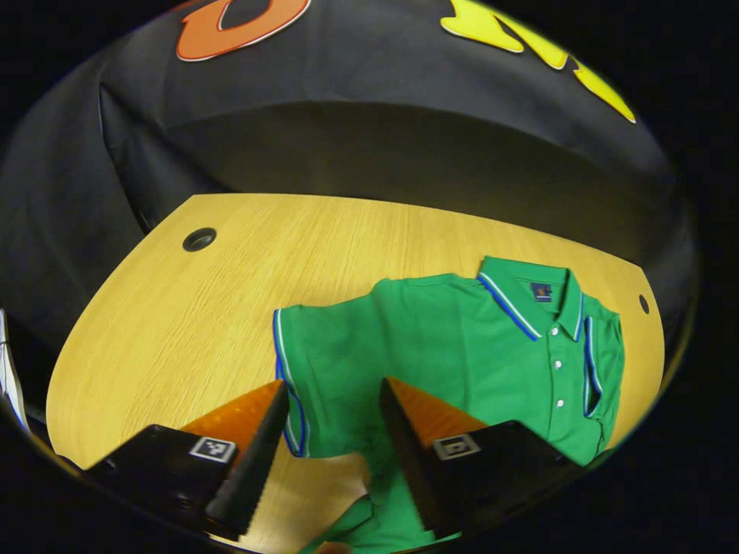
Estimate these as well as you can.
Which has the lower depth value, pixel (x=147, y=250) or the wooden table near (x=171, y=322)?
The wooden table near (x=171, y=322) is closer.
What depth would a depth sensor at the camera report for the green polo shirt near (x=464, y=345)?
About 193mm from the camera.
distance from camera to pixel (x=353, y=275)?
About 247mm.
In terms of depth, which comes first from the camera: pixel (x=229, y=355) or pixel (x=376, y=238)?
Pixel (x=229, y=355) sits closer.
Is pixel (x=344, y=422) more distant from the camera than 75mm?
Yep.
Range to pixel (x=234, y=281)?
Close to 231mm.
